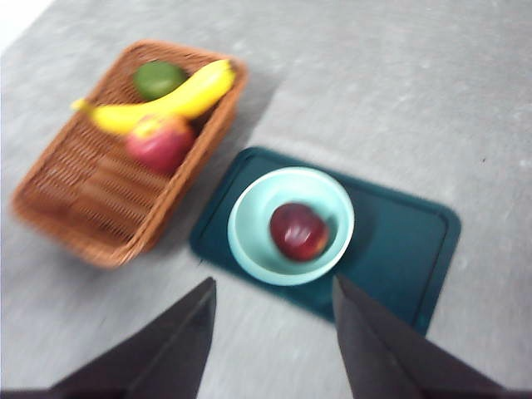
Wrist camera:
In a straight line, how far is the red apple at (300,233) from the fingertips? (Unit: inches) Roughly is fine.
9 inches.
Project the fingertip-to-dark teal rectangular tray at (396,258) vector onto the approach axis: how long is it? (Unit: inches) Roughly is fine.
9 inches.
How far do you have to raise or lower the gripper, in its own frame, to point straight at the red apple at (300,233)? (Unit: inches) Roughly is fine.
4 inches down.
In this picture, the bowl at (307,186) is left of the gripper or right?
Right.
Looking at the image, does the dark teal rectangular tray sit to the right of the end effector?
Yes.
